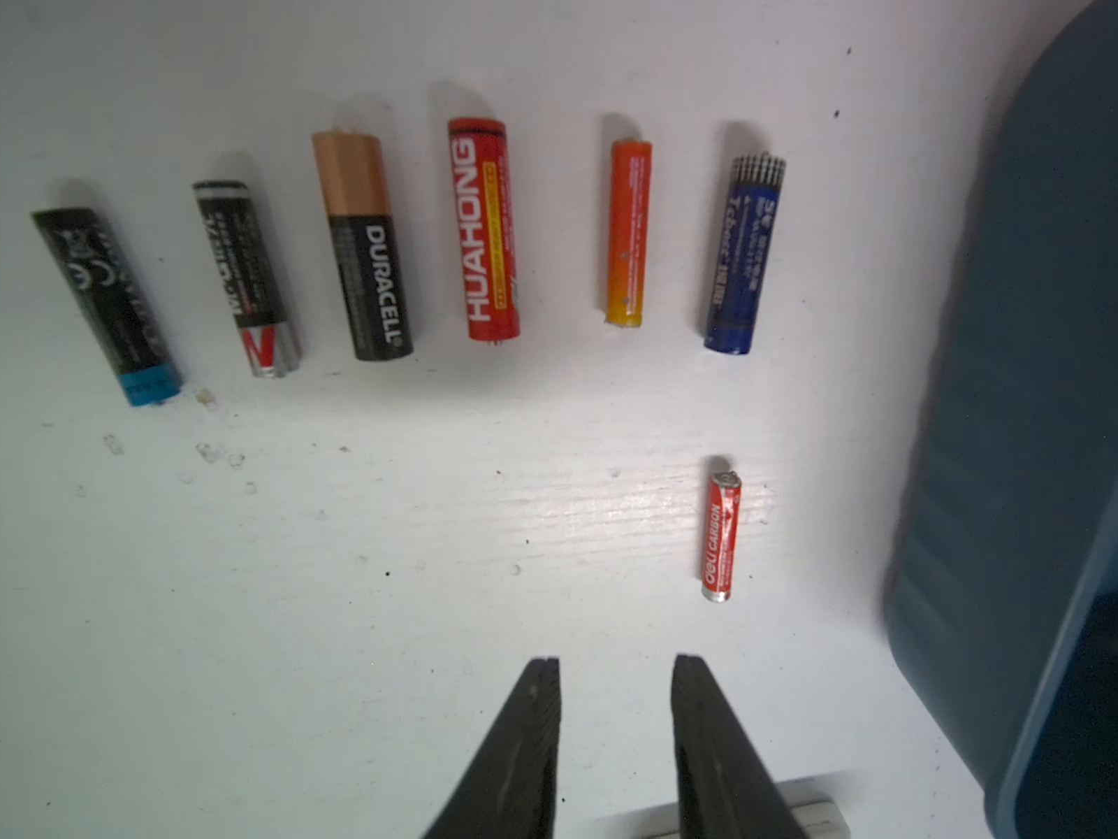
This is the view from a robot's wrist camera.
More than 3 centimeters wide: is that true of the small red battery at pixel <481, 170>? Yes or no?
No

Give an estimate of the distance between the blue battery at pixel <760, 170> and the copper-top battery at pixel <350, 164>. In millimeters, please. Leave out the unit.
95

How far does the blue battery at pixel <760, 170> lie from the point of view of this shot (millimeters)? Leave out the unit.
116

